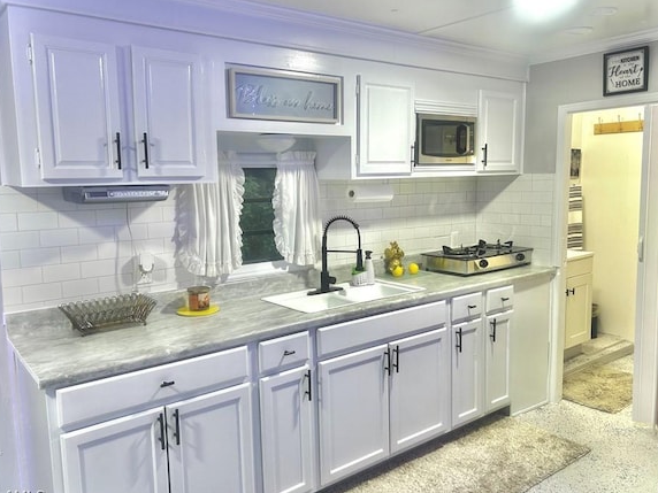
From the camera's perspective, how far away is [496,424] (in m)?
3.57

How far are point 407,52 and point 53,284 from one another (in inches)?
89.6

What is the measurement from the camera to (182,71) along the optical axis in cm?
236

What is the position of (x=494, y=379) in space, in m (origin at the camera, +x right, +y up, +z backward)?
(1.06, -0.85, -3.51)

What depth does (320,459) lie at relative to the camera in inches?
106

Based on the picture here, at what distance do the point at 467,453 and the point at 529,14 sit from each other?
2.45 meters

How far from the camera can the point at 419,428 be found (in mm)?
3112

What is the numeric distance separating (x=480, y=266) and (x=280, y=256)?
130 cm

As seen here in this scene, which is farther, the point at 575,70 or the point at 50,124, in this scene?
the point at 575,70

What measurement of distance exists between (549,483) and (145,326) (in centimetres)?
221

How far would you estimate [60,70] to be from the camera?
209 centimetres

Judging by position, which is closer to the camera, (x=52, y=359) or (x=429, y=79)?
(x=52, y=359)

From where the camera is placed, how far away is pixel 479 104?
11.8 feet

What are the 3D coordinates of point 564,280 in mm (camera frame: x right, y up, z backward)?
(1660, -243, -3858)

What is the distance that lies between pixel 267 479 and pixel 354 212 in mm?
1713

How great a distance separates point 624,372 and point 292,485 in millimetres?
3127

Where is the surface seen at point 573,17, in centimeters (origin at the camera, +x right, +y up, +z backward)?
(128, 120, -284)

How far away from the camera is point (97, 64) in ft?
7.09

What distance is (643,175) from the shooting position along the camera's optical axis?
3.32m

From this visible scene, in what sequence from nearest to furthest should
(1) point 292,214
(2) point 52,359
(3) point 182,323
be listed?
(2) point 52,359 < (3) point 182,323 < (1) point 292,214

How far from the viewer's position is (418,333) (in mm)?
3040

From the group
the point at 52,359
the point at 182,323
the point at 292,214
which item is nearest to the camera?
the point at 52,359
